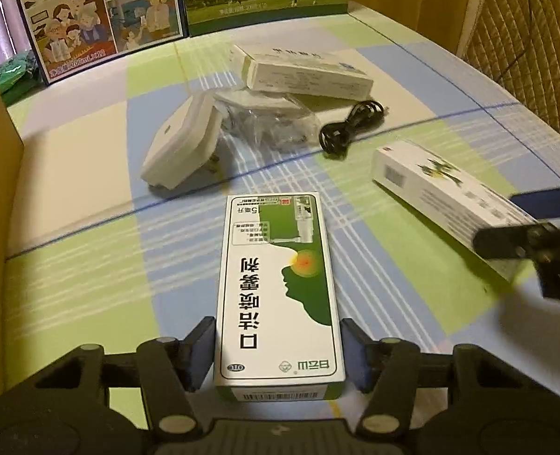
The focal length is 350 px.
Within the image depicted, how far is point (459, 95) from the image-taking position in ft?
1.140

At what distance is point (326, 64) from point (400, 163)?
139 millimetres

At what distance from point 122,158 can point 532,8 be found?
90.0 cm

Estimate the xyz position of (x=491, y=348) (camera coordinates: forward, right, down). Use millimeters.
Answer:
(168, 124, 69)

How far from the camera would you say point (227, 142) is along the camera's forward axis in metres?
0.286

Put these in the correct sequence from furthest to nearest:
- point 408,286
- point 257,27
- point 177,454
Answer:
point 257,27 → point 408,286 → point 177,454

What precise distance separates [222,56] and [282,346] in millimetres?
380

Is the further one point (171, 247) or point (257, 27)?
point (257, 27)

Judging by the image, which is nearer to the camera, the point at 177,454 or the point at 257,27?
the point at 177,454

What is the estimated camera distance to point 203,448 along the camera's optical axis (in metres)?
0.053

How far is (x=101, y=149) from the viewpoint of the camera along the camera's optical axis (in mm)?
290

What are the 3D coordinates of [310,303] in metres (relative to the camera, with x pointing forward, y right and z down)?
(0.154, 0.014, 0.034)

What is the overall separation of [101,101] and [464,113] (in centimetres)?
40.4

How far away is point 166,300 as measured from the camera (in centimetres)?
19.6

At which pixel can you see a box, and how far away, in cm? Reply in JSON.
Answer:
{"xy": [280, 287], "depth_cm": 16.0}

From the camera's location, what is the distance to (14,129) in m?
0.281

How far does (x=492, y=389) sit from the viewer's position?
61 mm

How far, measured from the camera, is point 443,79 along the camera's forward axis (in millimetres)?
369
